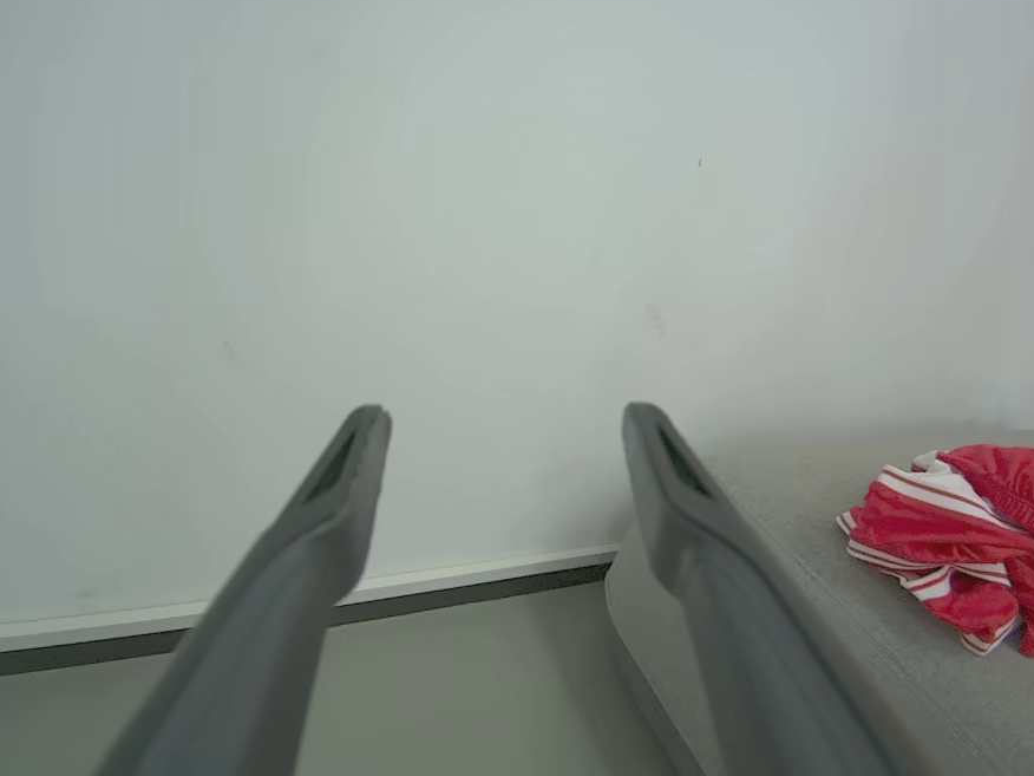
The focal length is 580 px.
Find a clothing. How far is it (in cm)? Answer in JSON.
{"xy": [981, 526], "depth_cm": 41.9}
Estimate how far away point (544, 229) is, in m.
0.548
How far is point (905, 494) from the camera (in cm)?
45.4
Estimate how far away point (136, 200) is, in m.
0.411
